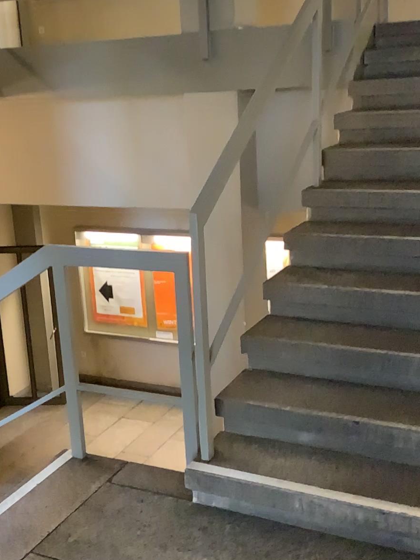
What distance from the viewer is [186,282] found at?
2.71 m

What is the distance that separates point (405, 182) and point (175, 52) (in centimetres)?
191

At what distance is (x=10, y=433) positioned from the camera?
3.30 m

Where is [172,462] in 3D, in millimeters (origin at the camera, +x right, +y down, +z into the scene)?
(-155, 743, 3102)

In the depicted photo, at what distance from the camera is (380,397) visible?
2.88m

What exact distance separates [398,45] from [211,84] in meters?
1.17

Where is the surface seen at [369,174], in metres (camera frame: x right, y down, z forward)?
(0.81, -0.54, 3.92)

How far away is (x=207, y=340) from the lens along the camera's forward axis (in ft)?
9.49

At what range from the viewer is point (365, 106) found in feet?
14.5

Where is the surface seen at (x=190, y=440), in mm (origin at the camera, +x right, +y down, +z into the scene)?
(-76, 610, 2890)

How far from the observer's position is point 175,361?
9.89 feet

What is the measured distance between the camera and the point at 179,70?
4.80m

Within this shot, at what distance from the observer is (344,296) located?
3288 mm

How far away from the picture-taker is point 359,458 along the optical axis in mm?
2758
